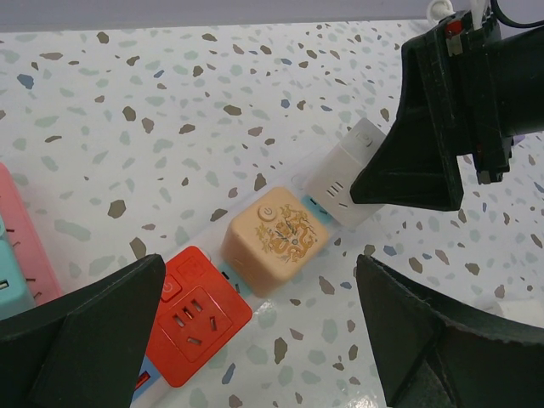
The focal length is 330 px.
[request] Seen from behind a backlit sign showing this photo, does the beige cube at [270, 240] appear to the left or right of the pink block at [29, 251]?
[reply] left
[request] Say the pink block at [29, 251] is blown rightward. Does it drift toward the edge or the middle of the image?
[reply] the middle
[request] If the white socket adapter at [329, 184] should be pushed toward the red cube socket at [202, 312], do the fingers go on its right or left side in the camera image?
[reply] right
